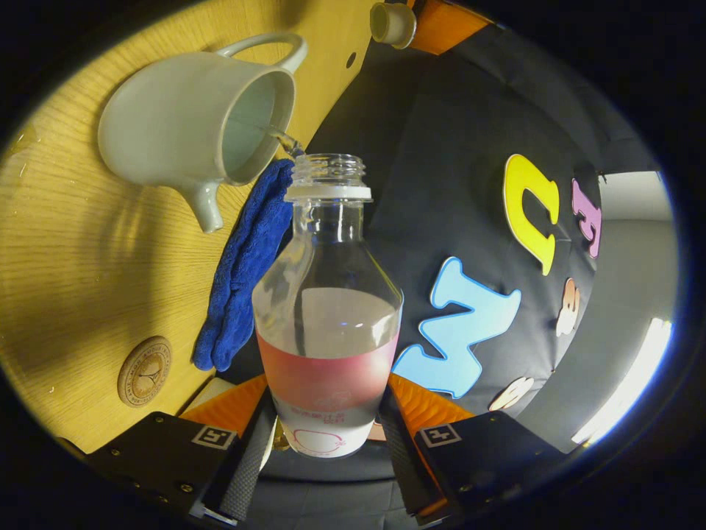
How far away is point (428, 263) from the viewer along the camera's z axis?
45.6 centimetres

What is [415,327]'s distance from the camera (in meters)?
0.47

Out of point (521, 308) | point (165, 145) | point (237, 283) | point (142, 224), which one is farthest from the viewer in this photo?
point (521, 308)

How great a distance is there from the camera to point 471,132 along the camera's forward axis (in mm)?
474

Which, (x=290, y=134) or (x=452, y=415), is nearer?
(x=452, y=415)

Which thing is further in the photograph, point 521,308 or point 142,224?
point 521,308

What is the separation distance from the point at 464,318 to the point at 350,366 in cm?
51.0

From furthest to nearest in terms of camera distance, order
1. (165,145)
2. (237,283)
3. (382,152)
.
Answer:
1. (382,152)
2. (237,283)
3. (165,145)

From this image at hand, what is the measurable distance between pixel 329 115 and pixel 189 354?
586 millimetres

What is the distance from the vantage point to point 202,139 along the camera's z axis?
0.196ft

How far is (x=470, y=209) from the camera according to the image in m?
0.46

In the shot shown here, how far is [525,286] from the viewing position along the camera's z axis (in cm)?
52.4

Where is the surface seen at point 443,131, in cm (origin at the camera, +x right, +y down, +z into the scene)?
(22.8, -36.2, 44.6)

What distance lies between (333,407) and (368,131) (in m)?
0.52

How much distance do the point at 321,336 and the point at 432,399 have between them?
0.246 ft

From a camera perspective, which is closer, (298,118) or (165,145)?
(165,145)

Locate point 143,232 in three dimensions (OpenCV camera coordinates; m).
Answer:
(-0.148, -0.028, 0.116)

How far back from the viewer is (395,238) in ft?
1.45

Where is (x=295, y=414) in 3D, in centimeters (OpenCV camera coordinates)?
(-2.3, 7.5, 8.1)

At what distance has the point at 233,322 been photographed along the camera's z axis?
0.29 meters

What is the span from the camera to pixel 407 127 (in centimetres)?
43.2

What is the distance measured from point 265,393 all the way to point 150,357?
0.17 m

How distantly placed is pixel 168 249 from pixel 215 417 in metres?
0.17
